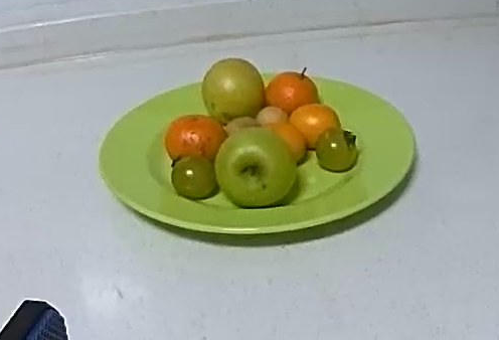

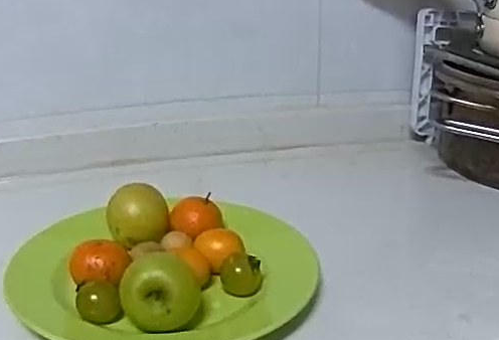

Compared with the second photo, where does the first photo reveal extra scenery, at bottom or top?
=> Bottom.
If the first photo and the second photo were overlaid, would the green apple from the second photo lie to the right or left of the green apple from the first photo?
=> Left.
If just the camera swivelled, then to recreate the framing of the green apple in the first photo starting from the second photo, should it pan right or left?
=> Left.
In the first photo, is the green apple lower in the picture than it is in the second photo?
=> No.
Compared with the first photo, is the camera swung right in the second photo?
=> Yes.
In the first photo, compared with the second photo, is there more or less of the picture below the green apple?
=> More.
